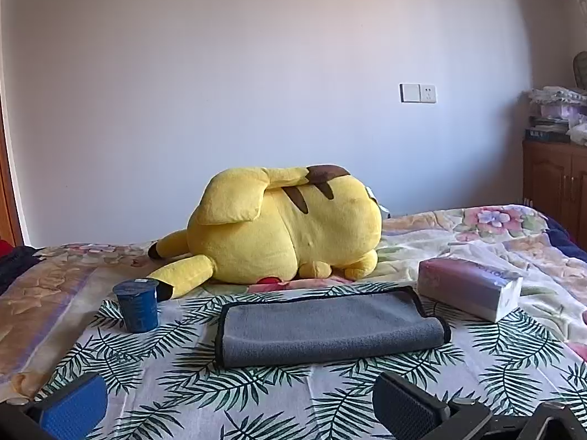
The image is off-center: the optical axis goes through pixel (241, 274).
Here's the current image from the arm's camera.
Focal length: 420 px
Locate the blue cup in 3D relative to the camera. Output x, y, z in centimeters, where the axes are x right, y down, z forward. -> (-14.3, 3.4, 54.3)
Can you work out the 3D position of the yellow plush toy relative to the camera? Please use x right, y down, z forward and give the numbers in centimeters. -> (7.3, -8.6, 72.9)
